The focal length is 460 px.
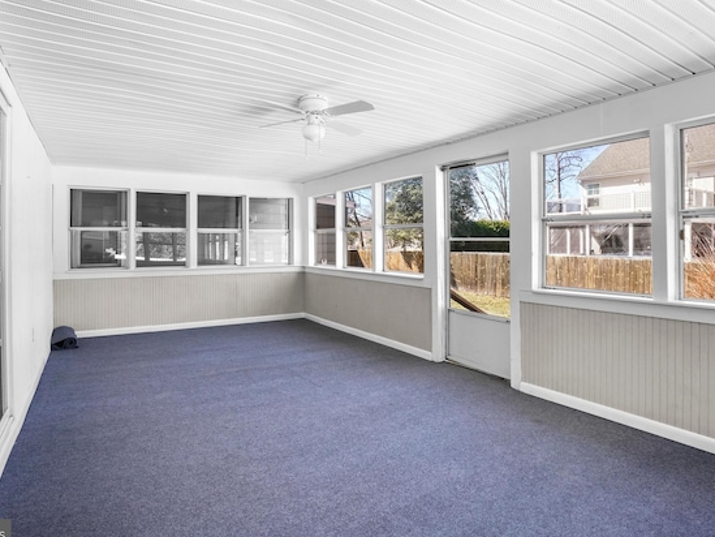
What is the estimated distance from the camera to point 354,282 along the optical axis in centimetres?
672

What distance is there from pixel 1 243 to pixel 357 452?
8.57 ft

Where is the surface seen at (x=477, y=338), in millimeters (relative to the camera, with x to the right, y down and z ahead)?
(1254, 733, 4925)

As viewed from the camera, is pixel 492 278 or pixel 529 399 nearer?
pixel 529 399

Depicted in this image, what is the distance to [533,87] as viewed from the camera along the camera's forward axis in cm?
337

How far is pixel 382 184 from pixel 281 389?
3.20 metres

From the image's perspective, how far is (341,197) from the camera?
7173 mm

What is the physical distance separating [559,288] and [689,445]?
1458 millimetres

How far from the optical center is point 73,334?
574 cm

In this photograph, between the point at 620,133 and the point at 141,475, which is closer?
the point at 141,475

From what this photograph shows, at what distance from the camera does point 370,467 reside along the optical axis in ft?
9.10

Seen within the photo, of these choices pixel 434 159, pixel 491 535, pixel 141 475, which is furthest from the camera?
pixel 434 159

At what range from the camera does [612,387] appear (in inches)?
142

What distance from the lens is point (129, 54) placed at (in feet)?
8.75

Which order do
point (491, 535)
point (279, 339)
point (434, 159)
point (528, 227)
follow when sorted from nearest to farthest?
point (491, 535), point (528, 227), point (434, 159), point (279, 339)

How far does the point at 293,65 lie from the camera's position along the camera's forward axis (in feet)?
9.45

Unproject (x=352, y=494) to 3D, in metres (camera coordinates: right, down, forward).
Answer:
(-0.03, 1.21, 2.47)

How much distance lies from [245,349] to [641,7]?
4976 mm

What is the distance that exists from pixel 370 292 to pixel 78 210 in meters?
4.31

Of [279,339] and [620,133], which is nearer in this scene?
[620,133]

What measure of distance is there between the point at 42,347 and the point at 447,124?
4614mm

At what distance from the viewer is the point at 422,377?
4.65 meters

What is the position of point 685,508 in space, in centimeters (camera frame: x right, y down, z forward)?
(165, 121, 241)
